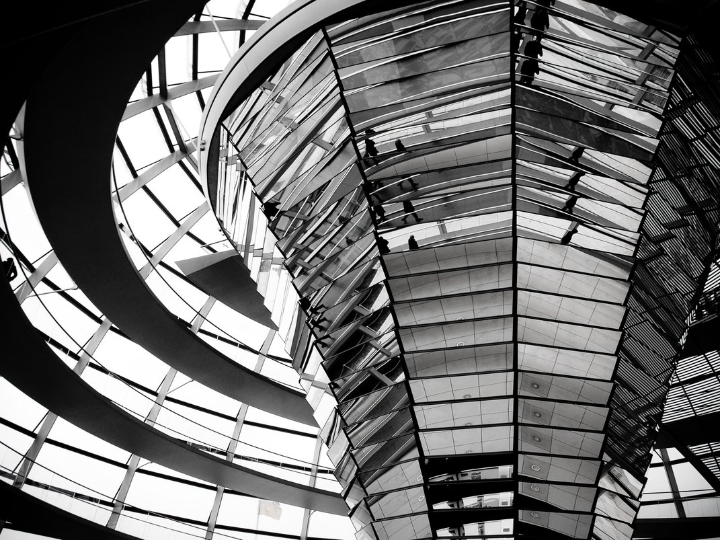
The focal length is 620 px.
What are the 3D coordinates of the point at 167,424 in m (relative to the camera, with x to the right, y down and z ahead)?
(-6.46, 5.18, 20.82)

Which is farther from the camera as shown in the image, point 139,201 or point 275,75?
point 139,201

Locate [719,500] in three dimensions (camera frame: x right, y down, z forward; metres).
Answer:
(12.18, 7.81, 21.04)

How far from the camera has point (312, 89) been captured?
11.5m

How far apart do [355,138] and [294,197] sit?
2313 millimetres

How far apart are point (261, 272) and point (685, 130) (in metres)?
9.96

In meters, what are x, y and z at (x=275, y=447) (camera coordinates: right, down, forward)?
(-3.52, 7.43, 26.02)

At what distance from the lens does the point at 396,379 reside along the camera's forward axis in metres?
12.2

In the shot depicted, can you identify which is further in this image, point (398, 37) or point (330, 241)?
point (330, 241)

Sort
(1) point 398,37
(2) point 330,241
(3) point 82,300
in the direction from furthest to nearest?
(3) point 82,300, (2) point 330,241, (1) point 398,37

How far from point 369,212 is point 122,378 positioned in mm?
13352

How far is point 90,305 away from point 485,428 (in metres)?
13.7

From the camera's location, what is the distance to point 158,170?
1766cm

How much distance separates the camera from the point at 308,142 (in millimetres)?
12133

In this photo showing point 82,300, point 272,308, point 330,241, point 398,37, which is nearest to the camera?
point 398,37

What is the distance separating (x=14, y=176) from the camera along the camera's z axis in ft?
45.7

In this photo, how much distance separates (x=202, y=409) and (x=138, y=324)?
7.85 m

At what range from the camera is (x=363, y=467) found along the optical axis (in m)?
13.4

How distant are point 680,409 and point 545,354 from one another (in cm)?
1221

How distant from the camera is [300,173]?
1252cm

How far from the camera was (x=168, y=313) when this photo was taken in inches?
664

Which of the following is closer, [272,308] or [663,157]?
[663,157]

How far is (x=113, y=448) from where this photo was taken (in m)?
22.4
